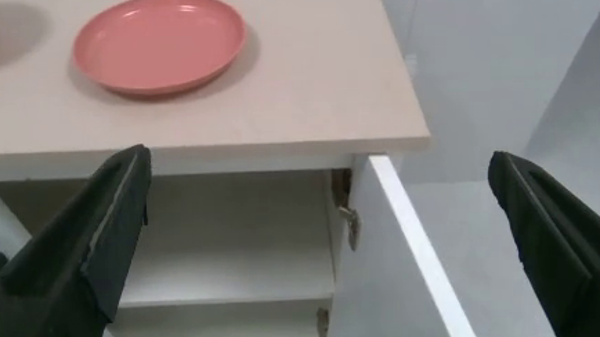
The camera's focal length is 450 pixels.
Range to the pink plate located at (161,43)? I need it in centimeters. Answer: Around 45.0 centimeters
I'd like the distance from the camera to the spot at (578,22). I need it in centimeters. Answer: Around 104.6 centimeters
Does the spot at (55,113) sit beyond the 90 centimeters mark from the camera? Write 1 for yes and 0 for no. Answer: 0
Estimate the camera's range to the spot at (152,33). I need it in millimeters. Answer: Around 461 millimeters
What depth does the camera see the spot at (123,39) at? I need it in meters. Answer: Around 0.455 meters
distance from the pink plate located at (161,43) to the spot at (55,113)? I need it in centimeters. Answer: Around 12.1 centimeters
